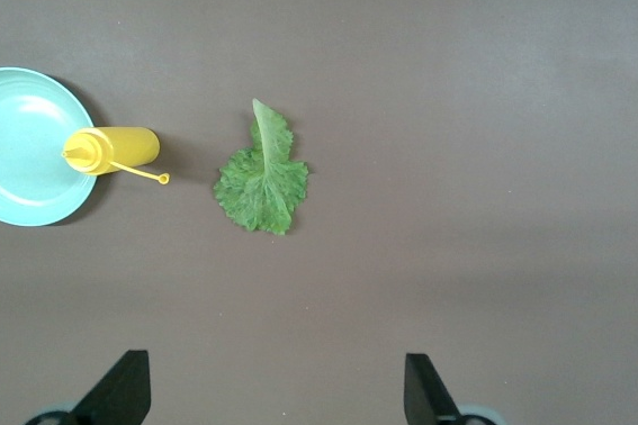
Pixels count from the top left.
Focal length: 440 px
Is the leaf at (x=260, y=187) to the gripper's left or to its right? -> left
How far ahead of your fingertips is the leaf at (x=260, y=187), counting only the way the gripper faces? -> 405 millimeters
